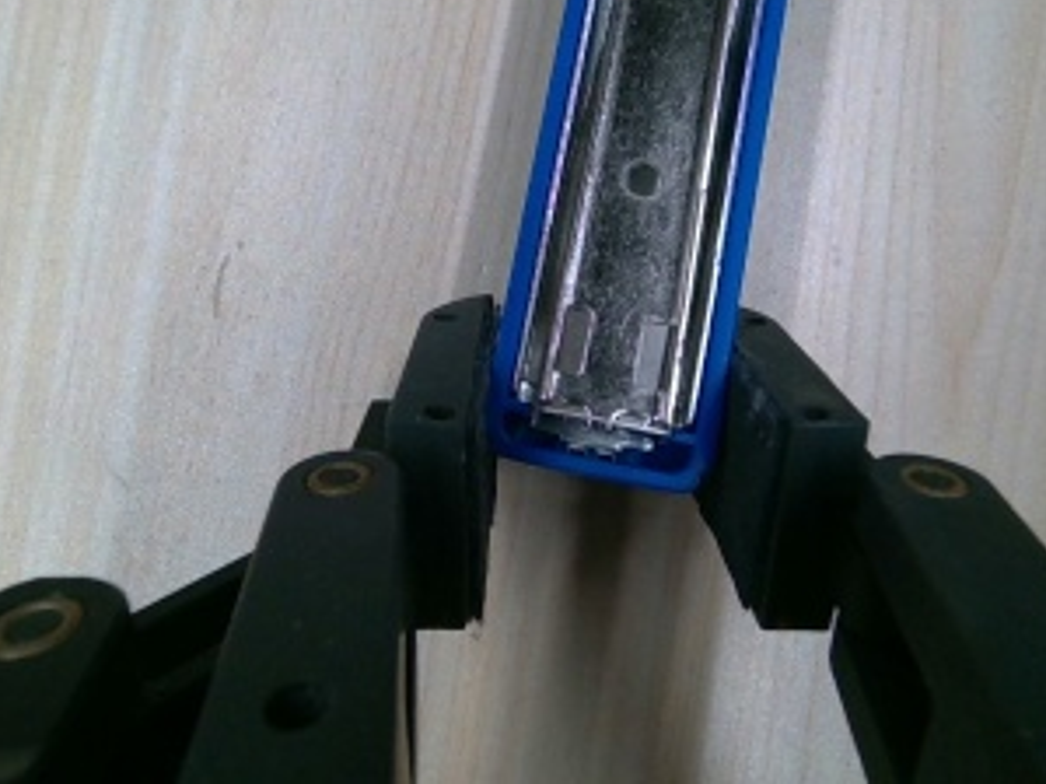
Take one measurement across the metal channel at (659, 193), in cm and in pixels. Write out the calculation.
Actual size ≈ 2.1 cm
Edges: (556, 175), (724, 205)
Size in the image = √((724 − 556)² + (205 − 175)²) = 171 px
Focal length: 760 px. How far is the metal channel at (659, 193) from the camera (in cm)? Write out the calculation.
Depth = focal length × actual size ÷ size in the image = 760 × 2.1 ÷ 171 = 9.3 cm
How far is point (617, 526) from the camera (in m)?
0.112
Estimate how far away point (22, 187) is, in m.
0.118
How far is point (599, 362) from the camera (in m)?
0.089
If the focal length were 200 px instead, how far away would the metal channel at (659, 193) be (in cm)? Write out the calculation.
Depth = focal length × actual size ÷ size in the image = 200 × 2.1 ÷ 171 = 2.5 cm
